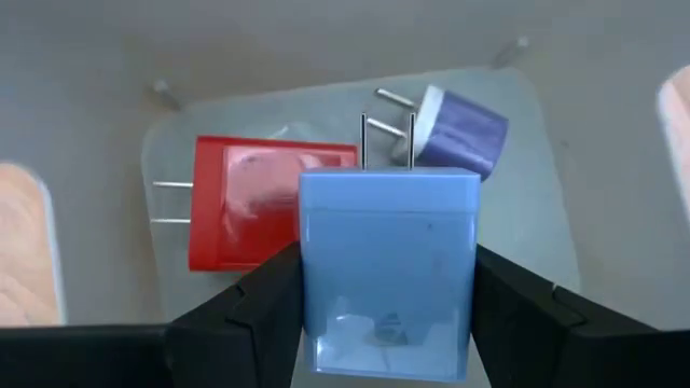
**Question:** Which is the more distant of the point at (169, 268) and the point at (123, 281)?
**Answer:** the point at (169, 268)

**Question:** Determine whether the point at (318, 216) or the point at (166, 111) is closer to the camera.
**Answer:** the point at (318, 216)

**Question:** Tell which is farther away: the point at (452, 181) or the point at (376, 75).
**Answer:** the point at (376, 75)

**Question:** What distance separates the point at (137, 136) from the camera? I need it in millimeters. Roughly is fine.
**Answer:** 137 millimetres

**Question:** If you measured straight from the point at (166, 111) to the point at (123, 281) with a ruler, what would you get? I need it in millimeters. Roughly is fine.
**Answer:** 70 millimetres

